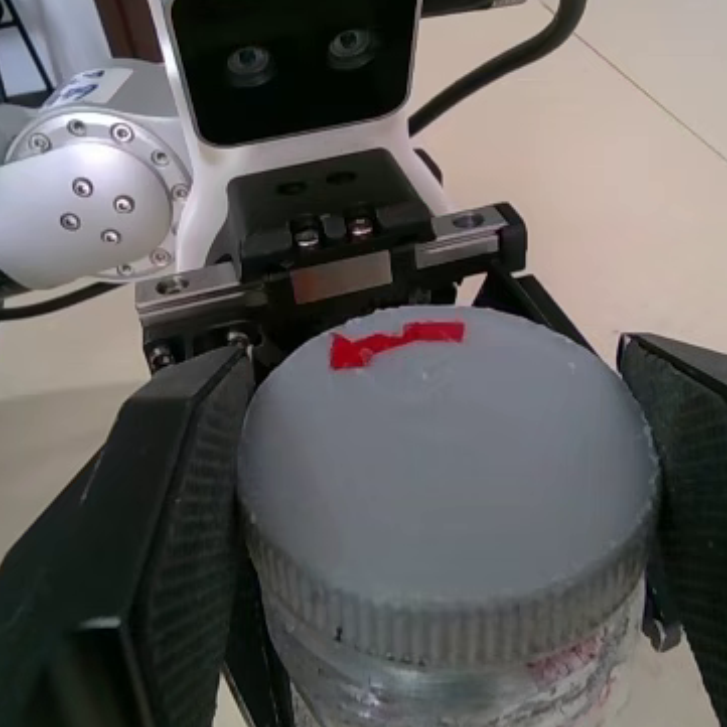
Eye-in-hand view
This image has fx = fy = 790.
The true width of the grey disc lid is 4.4 centimetres.
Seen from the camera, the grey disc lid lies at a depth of 8.2 centimetres.
